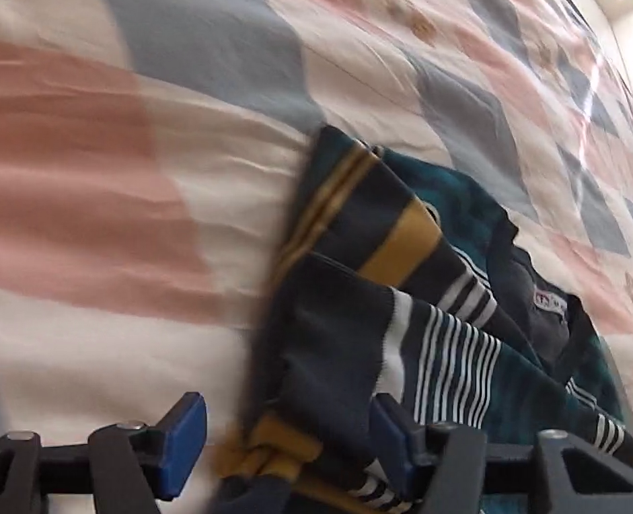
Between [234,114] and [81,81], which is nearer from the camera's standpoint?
[81,81]

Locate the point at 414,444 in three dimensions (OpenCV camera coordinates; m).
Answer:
(0.020, 0.038, 0.096)

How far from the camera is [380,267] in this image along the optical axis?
28.1cm

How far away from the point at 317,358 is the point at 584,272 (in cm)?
42.0

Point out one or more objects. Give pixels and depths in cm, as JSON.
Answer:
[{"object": "bed", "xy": [31, 136], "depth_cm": 19.0}, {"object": "striped sweater", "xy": [407, 324], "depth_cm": 28.0}]

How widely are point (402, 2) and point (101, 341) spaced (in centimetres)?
40.0

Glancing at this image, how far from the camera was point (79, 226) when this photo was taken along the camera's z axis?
19.9cm

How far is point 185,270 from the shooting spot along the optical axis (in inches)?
9.08

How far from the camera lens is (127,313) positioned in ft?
0.673

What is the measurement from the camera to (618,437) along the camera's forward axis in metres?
0.399

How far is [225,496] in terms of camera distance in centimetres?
19.4

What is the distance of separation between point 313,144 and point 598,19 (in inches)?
79.33

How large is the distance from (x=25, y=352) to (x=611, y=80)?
3.636ft

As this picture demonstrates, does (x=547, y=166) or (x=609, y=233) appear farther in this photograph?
(x=609, y=233)

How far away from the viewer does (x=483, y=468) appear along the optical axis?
0.271ft

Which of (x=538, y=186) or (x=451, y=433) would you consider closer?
(x=451, y=433)

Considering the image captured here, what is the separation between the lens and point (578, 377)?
1.370 feet

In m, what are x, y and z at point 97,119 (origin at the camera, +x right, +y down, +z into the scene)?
(-0.101, -0.065, 0.211)
